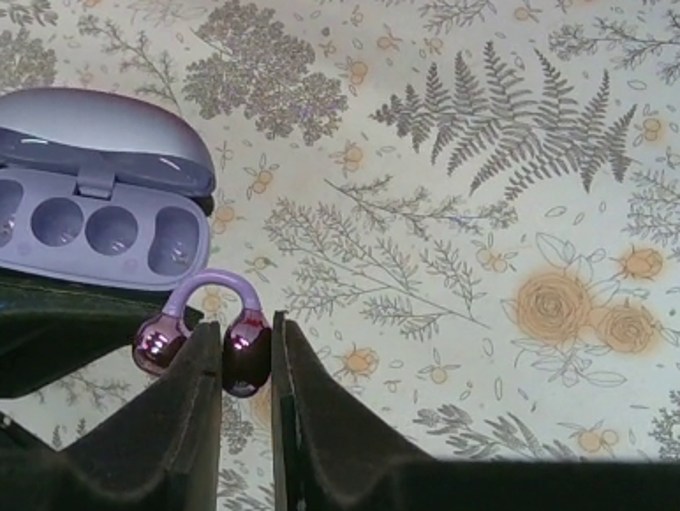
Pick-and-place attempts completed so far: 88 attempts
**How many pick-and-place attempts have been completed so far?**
So far, 88 attempts have been completed.

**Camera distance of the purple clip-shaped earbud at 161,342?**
142 mm

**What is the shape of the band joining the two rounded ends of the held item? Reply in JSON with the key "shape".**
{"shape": "arch"}

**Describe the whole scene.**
Dark gripper fingers hold a shiny purple clip-shaped earbud near the lower left. An open lavender case with empty wells sits at the left edge. The surface behind them is pale and printed with grey ferns, sprigs and orange flowers.

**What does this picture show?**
It shows a gripper holding a purple earbud beside an open case on a botanical-patterned surface.

